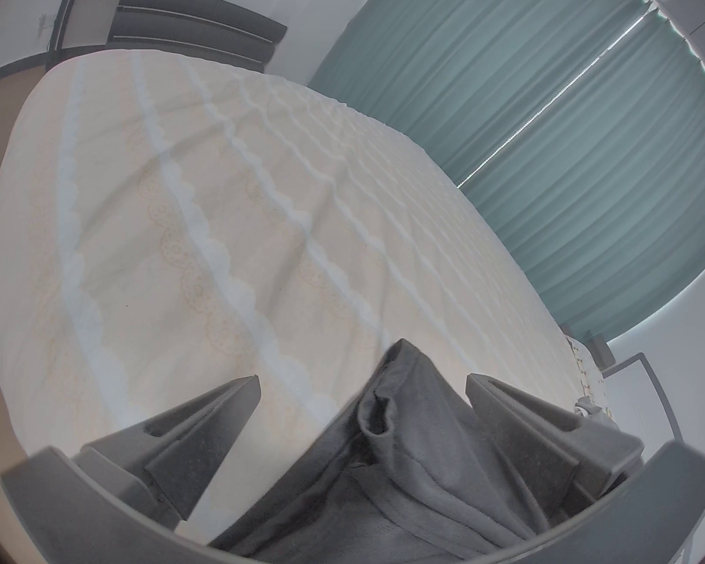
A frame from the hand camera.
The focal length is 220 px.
point (392,131) depth: 0.859 meters
depth at point (308,331): 0.139 meters
3D dist point (466,141) to point (353,311): 1.627 meters
